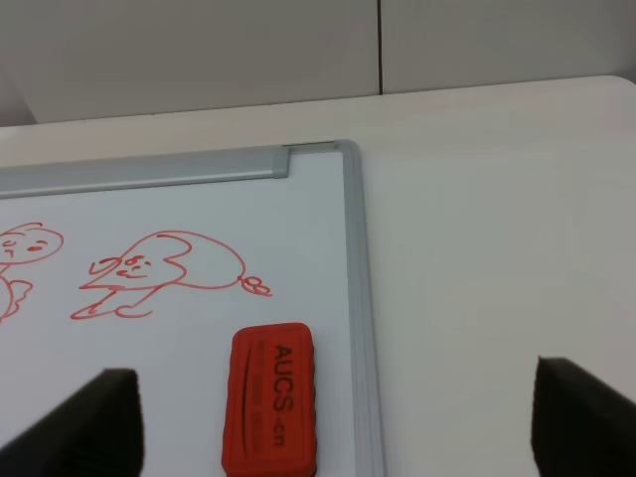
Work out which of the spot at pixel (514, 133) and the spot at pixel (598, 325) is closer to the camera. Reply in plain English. The spot at pixel (598, 325), I think.
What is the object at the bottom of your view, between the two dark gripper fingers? It is a red whiteboard eraser with raised lettering on it.
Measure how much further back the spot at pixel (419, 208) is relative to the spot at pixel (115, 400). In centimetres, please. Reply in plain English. 41.8 cm more distance.
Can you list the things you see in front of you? I see a whiteboard with a grey frame, red drawings on it, a red eraser, a white table surface and my two dark gripper fingers.
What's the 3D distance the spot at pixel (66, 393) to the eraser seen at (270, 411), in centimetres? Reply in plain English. 16.2 cm or so.
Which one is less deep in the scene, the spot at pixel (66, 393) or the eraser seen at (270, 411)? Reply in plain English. Closer: the eraser seen at (270, 411)
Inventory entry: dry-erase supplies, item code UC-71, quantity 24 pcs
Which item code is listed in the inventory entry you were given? UC-71
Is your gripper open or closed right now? My gripper is open, with its two fingers wide apart.
